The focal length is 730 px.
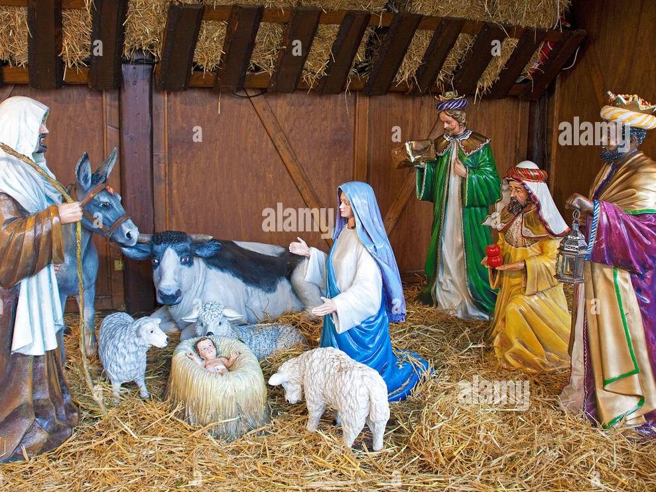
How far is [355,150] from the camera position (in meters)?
7.52

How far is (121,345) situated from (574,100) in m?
5.55

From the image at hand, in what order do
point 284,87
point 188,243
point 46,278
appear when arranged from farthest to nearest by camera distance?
1. point 284,87
2. point 188,243
3. point 46,278

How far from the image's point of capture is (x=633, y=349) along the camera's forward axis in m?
4.32

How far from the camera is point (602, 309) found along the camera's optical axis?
4364mm

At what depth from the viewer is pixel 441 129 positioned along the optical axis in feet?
26.0

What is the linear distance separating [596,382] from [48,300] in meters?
3.22

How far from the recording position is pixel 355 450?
4.32 metres

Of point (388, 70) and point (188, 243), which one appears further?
point (388, 70)

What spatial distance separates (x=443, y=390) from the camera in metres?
5.06

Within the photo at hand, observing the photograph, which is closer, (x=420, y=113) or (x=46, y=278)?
(x=46, y=278)

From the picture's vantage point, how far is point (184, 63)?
20.7 feet

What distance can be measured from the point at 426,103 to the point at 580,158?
5.80 ft

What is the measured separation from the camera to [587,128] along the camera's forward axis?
783 cm

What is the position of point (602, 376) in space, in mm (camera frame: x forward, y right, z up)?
(4413, 1627, -778)

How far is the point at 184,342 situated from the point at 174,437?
2.26ft

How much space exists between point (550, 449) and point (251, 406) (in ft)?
5.84

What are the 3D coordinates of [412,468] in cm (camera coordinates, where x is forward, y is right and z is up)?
(419, 48, -127)

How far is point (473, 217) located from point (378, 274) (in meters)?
2.23

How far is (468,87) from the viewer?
7.63 m

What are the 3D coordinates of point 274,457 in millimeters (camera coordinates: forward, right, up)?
(4200, -306, -1221)

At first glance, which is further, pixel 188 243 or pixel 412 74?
pixel 412 74

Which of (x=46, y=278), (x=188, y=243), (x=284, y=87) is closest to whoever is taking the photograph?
(x=46, y=278)
